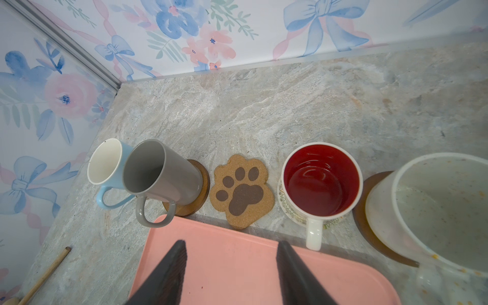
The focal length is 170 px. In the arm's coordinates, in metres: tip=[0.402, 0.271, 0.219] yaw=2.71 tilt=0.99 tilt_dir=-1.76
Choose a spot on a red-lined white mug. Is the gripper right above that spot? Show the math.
Red-lined white mug: pixel (321, 172)
Spot straight below the gripper: (274, 247)
Gap right in the picture ≈ 0.085 m
Gap up in the picture ≈ 0.097 m
Picture right, in the arm's axes = (cos(yaw), sin(yaw)) = (cos(2.71), sin(2.71)) = (-0.908, 0.418)
Picture up, in the arm's axes = (-sin(yaw), cos(yaw)) = (-0.418, -0.908)
Move = gap right × picture right + gap up × picture up = 0.085 × (-0.908, 0.418) + 0.097 × (-0.418, -0.908) = (-0.118, -0.053) m
New position = tip + move = (0.402, 0.271) + (-0.118, -0.053) = (0.284, 0.218) m
Distance to move = √((-0.118)² + (-0.053)²) = 0.129 m
Lined up (within 0.02 m)? 0.129 ≥ 0.02, so no
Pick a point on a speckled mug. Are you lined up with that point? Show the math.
Speckled mug: pixel (427, 204)
Spot straight below the gripper: (274, 247)
Gap right in the picture ≈ 0.191 m
Gap up in the picture ≈ 0.042 m
Picture right, in the arm's axes = (cos(yaw), sin(yaw)) = (cos(2.71), sin(2.71)) = (-0.908, 0.418)
Picture up, in the arm's axes = (-sin(yaw), cos(yaw)) = (-0.418, -0.908)
Move = gap right × picture right + gap up × picture up = 0.191 × (-0.908, 0.418) + 0.042 × (-0.418, -0.908) = (-0.191, 0.042) m
New position = tip + move = (0.402, 0.271) + (-0.191, 0.042) = (0.211, 0.313) m
Distance to move = √((-0.191)² + 0.042²) = 0.196 m
Lined up (within 0.02 m)? 0.196 ≥ 0.02, so no
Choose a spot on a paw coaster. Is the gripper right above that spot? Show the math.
Paw coaster: pixel (241, 195)
Spot straight below the gripper: (274, 247)
Gap right in the picture ≈ -0.048 m
Gap up in the picture ≈ 0.077 m
Picture right, in the arm's axes = (cos(yaw), sin(yaw)) = (cos(2.71), sin(2.71)) = (-0.908, 0.418)
Picture up, in the arm's axes = (-sin(yaw), cos(yaw)) = (-0.418, -0.908)
Move = gap right × picture right + gap up × picture up = -0.048 × (-0.908, 0.418) + 0.077 × (-0.418, -0.908) = (0.011, -0.090) m
New position = tip + move = (0.402, 0.271) + (0.011, -0.090) = (0.413, 0.181) m
Distance to move = √(0.011² + (-0.090)²) = 0.091 m
Lined up (within 0.02 m)? 0.091 ≥ 0.02, so no
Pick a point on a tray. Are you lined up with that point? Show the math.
Tray: pixel (231, 273)
Spot straight below the gripper: (274, 247)
Gap right in the picture ≈ -0.070 m
Gap up in the picture ≈ -0.034 m
Picture right, in the arm's axes = (cos(yaw), sin(yaw)) = (cos(2.71), sin(2.71)) = (-0.908, 0.418)
Picture up, in the arm's axes = (-sin(yaw), cos(yaw)) = (-0.418, -0.908)
Move = gap right × picture right + gap up × picture up = -0.070 × (-0.908, 0.418) + (-0.034) × (-0.418, -0.908) = (0.078, 0.002) m
New position = tip + move = (0.402, 0.271) + (0.078, 0.002) = (0.480, 0.273) m
Distance to move = √(0.078² + 0.002²) = 0.078 m
Lined up (within 0.02 m)? 0.078 ≥ 0.02, so no
